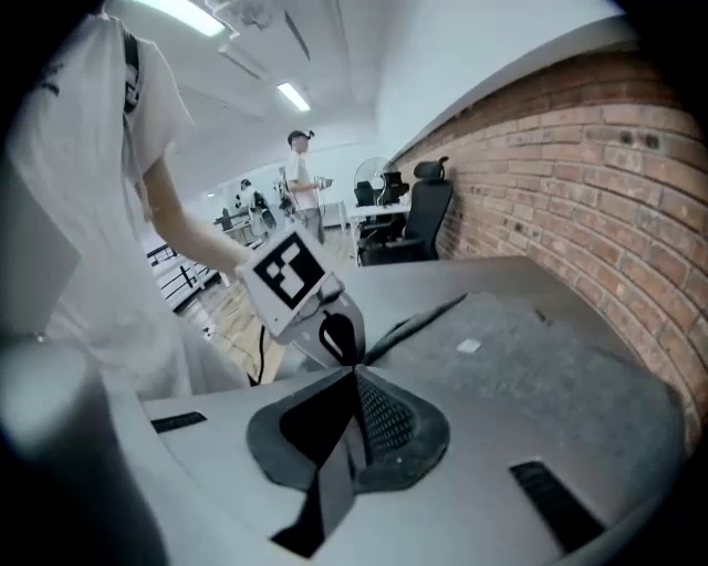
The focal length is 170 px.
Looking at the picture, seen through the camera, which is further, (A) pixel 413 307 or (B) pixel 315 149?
(B) pixel 315 149

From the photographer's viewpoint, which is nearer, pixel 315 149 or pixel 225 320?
pixel 225 320

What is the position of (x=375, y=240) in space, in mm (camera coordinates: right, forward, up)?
(198, 1623, 450)

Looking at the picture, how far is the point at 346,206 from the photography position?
395.9 centimetres

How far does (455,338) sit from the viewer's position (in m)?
0.265

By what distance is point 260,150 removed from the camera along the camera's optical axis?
10.576 feet

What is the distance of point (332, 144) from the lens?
331.0 cm

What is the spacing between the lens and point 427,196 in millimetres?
1078

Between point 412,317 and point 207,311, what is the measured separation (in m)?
2.782

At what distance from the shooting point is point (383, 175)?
1681 mm

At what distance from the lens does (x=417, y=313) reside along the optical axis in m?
0.341

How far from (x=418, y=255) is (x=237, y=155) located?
523.7 centimetres

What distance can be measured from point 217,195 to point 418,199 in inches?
213.55

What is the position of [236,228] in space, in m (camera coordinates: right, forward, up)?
(-2.783, 3.325, 1.344)

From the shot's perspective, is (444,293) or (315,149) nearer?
(444,293)

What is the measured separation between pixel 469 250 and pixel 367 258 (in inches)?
27.50

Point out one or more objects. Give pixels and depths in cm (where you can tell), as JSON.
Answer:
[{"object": "office chair", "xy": [425, 206], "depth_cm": 110.4}, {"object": "brick wall", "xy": [574, 165]}]

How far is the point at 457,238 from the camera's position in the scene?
1.052m
